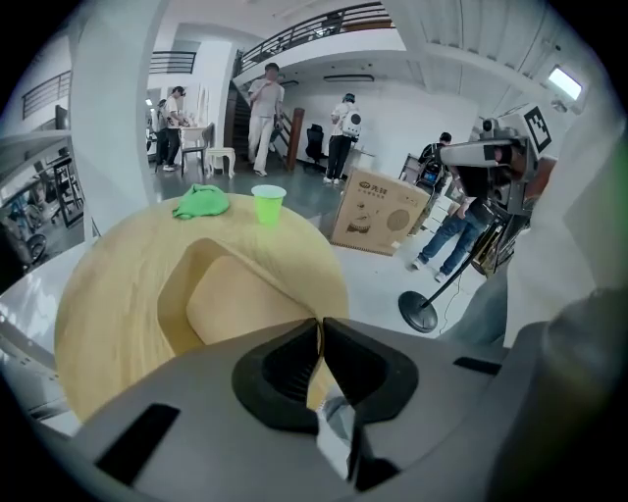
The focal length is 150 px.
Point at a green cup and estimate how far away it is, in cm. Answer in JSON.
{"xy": [268, 204], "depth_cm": 30.6}
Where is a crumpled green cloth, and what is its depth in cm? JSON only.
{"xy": [201, 201], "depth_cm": 32.2}
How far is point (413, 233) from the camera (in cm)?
238.9
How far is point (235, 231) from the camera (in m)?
0.30
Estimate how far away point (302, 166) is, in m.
3.64
